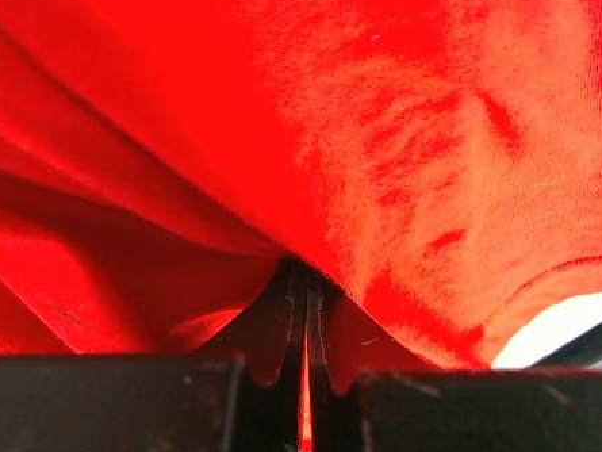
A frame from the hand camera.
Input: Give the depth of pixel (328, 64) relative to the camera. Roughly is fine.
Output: approximately 10 cm
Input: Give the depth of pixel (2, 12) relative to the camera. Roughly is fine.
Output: approximately 9 cm
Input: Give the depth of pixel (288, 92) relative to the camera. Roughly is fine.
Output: approximately 10 cm
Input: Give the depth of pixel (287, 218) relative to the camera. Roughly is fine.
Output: approximately 12 cm
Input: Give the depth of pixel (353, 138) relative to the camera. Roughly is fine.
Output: approximately 11 cm
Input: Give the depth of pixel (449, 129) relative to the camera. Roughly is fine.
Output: approximately 12 cm
